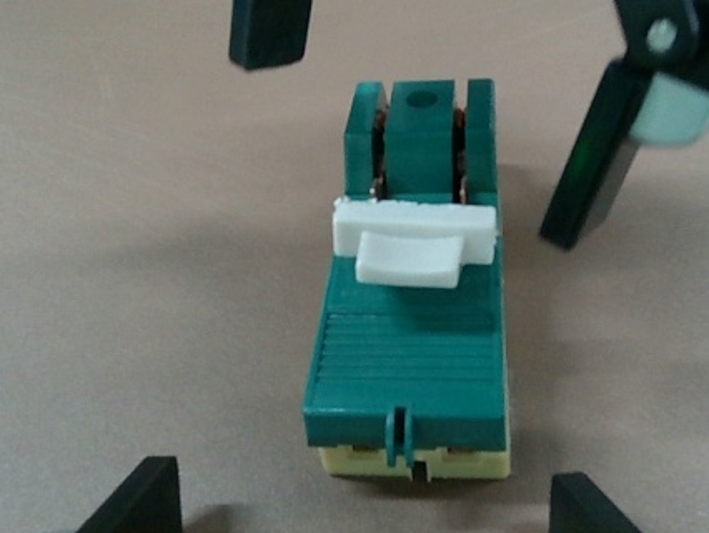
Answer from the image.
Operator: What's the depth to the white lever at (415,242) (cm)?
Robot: 14.3 cm.
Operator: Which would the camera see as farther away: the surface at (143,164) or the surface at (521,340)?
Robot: The surface at (143,164).
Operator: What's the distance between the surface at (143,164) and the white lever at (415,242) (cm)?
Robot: 15.5 cm.
